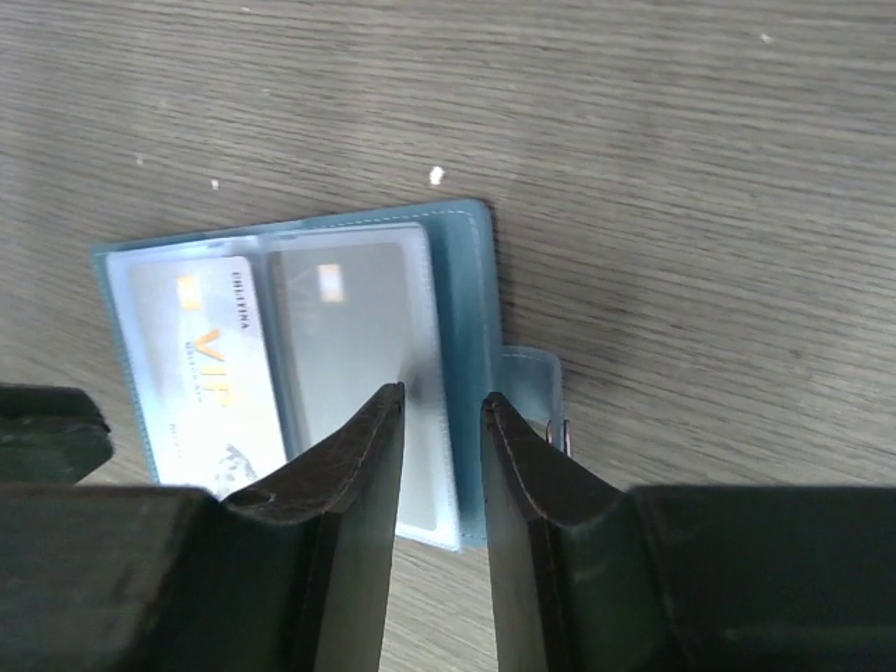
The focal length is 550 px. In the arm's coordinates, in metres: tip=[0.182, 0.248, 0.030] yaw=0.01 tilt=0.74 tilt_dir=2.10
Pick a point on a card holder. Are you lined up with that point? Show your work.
Card holder: pixel (480, 364)
Where the gripper would land if lowered vertically: (446, 396)
Error right in the picture ~ 0.008 m
Error up in the picture ~ 0.009 m
Picture right, in the arm's axes = (cos(yaw), sin(yaw)) = (cos(0.01), sin(0.01)) = (1.000, 0.010)
Picture up, in the arm's axes = (-sin(yaw), cos(yaw)) = (-0.010, 1.000)
Move = error right * picture right + error up * picture up = 0.008 * (1.000, 0.010) + 0.009 * (-0.010, 1.000) = (0.008, 0.009) m
New position = tip + move = (0.182, 0.248) + (0.008, 0.009) = (0.190, 0.257) m
Length of the move = sqrt(0.008**2 + 0.009**2) = 0.012 m
Lined up (within 0.02 m)? 0.012 < 0.02, so yes
